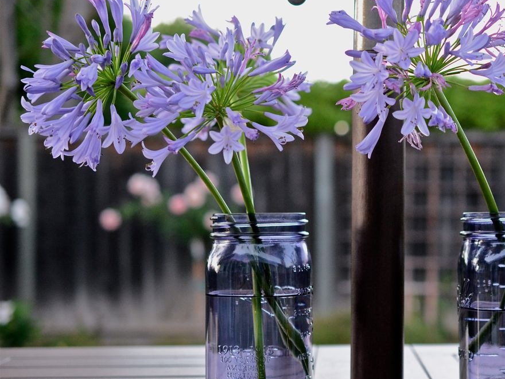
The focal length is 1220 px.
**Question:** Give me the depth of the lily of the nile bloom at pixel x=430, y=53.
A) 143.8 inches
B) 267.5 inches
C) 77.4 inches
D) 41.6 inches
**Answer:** D) 41.6 inches

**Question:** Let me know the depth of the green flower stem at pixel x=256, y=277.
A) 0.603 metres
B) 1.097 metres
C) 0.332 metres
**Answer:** B) 1.097 metres

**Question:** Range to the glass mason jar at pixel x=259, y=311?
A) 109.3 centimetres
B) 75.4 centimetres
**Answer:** A) 109.3 centimetres

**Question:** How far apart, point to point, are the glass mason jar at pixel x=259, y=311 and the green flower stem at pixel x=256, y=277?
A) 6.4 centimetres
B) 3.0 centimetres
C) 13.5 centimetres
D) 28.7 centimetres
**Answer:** B) 3.0 centimetres

